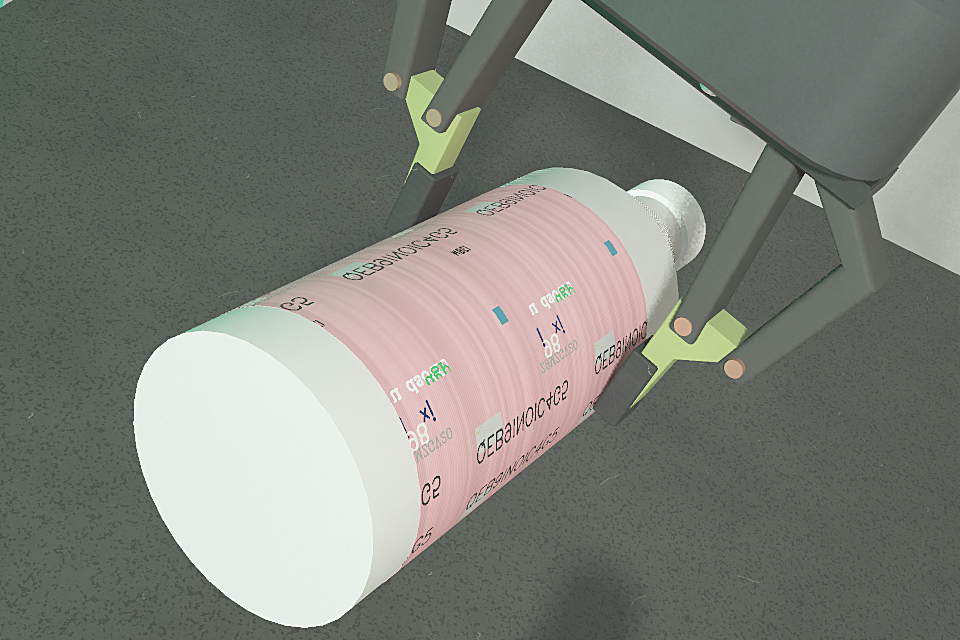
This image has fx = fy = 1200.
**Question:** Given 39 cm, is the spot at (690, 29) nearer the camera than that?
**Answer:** Yes.

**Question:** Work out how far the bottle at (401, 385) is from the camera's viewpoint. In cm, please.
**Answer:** 23.8 cm.

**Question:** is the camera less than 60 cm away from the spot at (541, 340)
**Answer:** Yes.

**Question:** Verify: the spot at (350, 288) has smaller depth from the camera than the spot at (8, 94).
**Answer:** Yes.

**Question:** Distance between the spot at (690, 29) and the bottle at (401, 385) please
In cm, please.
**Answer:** 9.1 cm.

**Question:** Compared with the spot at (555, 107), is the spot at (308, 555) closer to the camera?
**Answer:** Yes.

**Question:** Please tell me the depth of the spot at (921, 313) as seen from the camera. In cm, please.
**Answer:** 64.7 cm.

